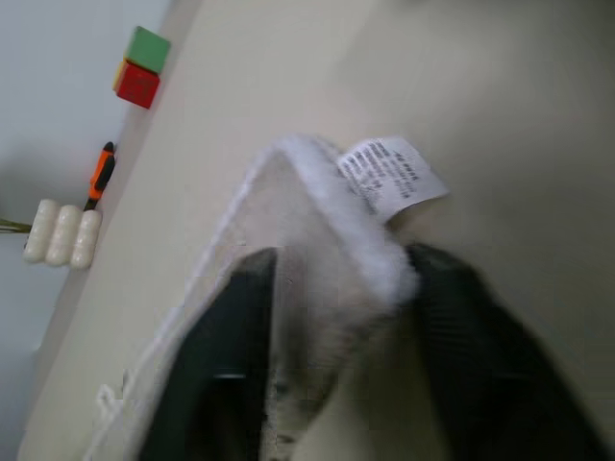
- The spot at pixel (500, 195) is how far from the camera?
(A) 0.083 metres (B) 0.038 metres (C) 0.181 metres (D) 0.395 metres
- A
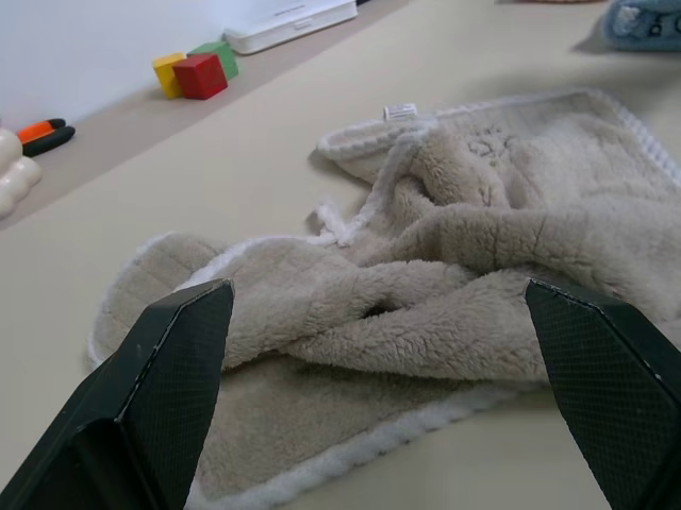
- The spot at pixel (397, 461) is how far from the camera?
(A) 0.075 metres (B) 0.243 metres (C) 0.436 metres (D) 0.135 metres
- D
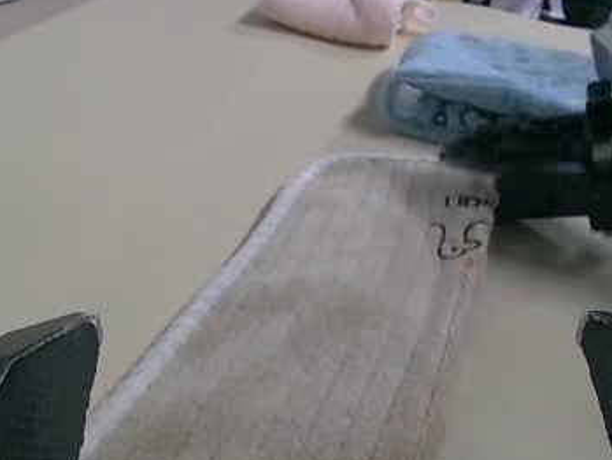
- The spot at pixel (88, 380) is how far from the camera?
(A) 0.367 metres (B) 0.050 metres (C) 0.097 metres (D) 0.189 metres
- C
